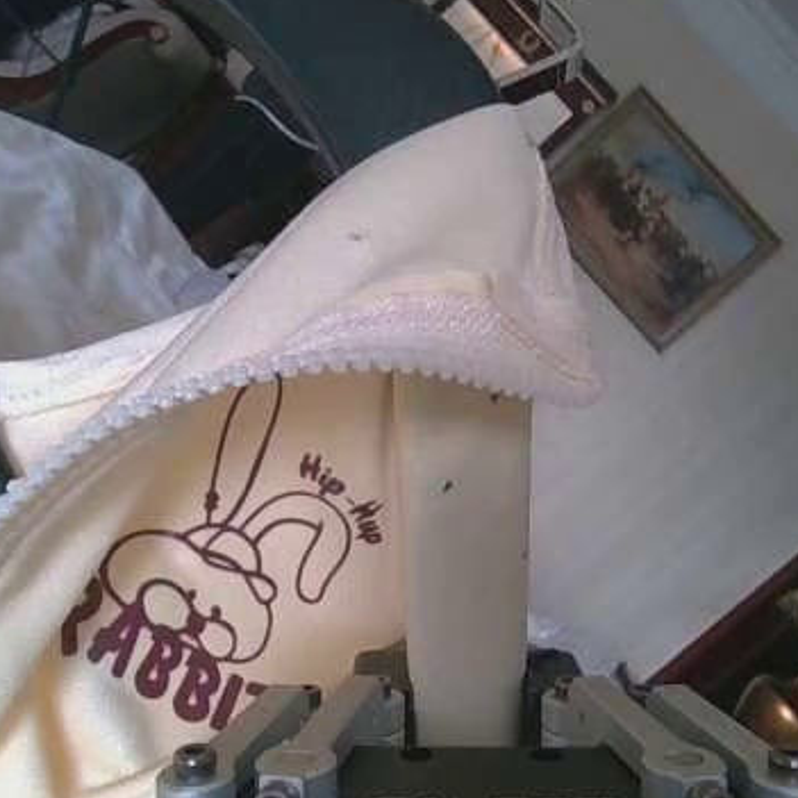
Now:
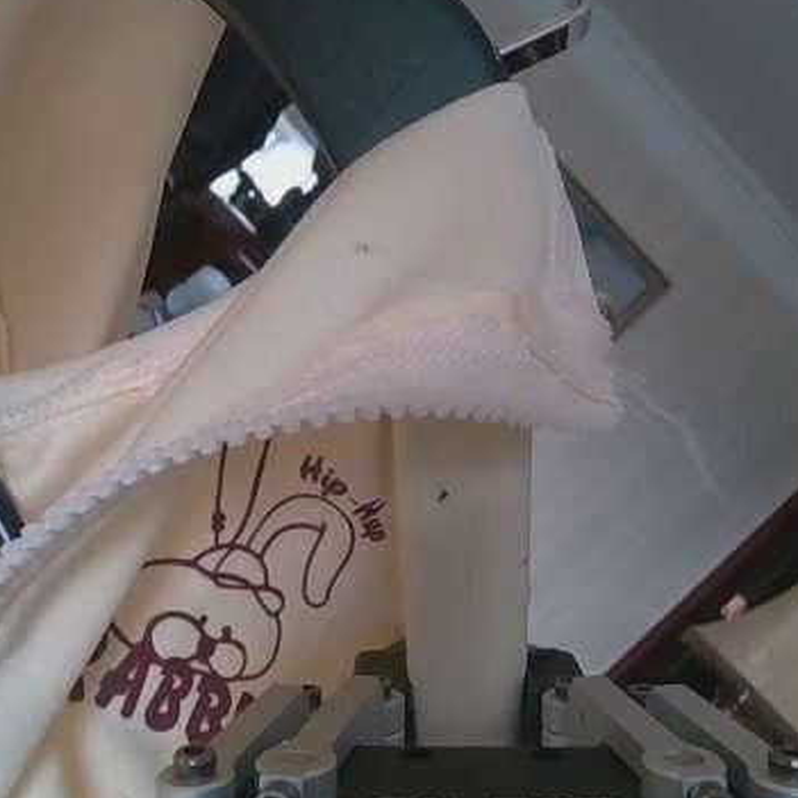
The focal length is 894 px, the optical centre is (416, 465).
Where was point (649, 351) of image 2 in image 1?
[754, 313]
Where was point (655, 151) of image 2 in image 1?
[771, 103]
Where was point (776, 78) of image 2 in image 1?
out of view
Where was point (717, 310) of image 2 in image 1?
out of view
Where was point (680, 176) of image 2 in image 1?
[797, 130]
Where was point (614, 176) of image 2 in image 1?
[727, 130]
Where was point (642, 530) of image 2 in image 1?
[741, 497]
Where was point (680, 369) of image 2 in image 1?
[789, 332]
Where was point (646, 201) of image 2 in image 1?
[759, 156]
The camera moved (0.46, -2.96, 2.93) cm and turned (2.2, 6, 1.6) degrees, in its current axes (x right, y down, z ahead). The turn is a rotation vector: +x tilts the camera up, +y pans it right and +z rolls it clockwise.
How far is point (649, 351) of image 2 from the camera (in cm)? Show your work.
In image 1: (754, 313)
Lens distortion: small
Without the rotation = (754, 313) rotated by (-2.2, -6, -1.6) degrees = (645, 345)
Disparity in y = 345 - 351 = -6 px, too small to triangulate
Estimated depth ≈ 351.8 cm
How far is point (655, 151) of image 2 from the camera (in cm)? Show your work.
In image 1: (771, 103)
Lens distortion: small
Without the rotation = (771, 103) rotated by (-2.2, -6, -1.6) degrees = (653, 146)
Disparity in y = 146 - 151 = -5 px, too small to triangulate
Estimated depth ≈ 345.4 cm
